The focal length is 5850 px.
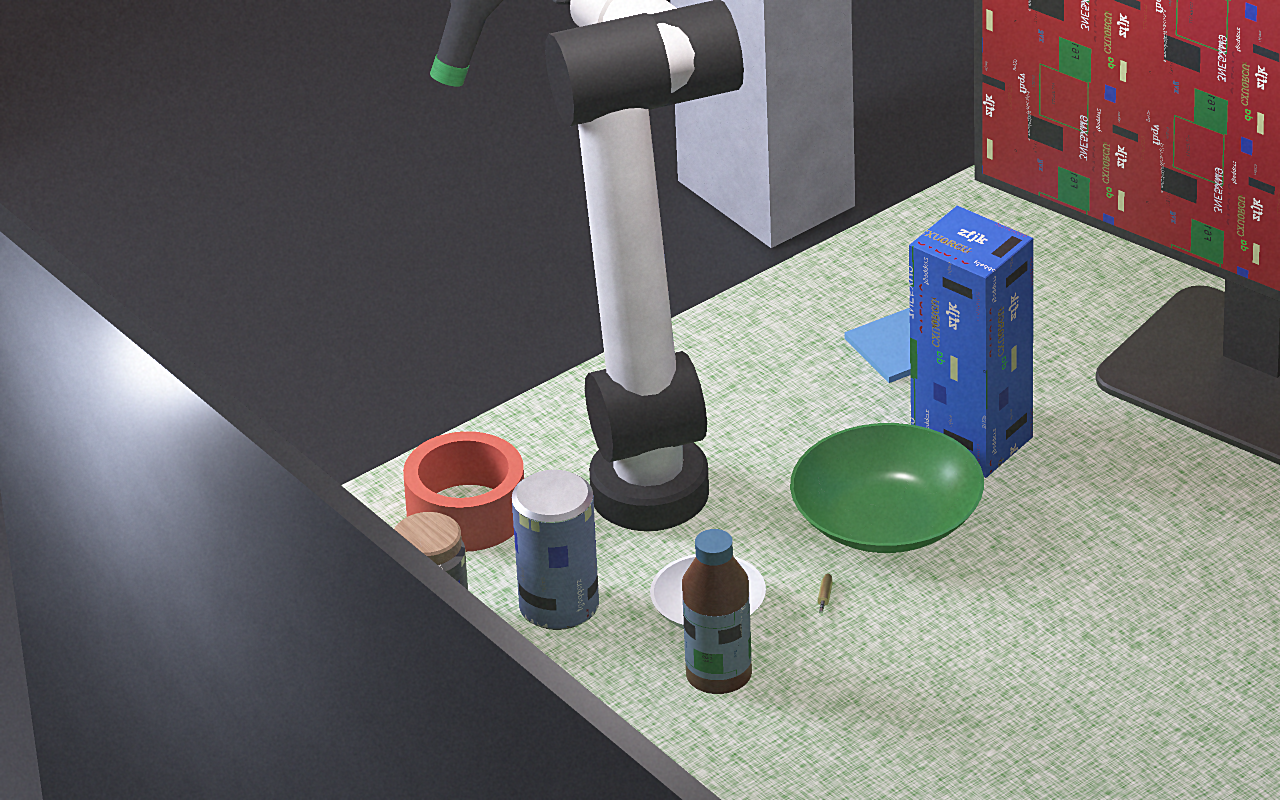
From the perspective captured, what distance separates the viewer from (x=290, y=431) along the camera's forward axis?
20.097ft

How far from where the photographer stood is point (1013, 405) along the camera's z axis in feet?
16.098

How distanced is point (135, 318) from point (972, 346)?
0.790 metres

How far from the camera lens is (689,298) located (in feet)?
20.601

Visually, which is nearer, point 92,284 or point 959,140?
point 92,284

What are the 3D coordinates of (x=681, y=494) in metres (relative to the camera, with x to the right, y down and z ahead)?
(0.035, 0.079, 4.863)

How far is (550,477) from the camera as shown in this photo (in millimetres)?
4746

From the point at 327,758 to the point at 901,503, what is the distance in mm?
689

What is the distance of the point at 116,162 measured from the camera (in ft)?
21.376

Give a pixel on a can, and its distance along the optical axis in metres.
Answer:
[555,549], 4.726 metres

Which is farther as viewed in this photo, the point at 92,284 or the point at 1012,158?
the point at 1012,158

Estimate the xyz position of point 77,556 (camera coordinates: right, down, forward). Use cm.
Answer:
(-44.6, 12.4, 463.5)

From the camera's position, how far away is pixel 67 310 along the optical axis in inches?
175.17

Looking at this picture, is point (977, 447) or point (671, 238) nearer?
point (977, 447)

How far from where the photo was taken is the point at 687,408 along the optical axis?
4.825 m

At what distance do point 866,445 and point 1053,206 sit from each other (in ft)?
0.947

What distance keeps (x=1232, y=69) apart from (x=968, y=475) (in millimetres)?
402

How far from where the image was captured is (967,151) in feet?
21.227
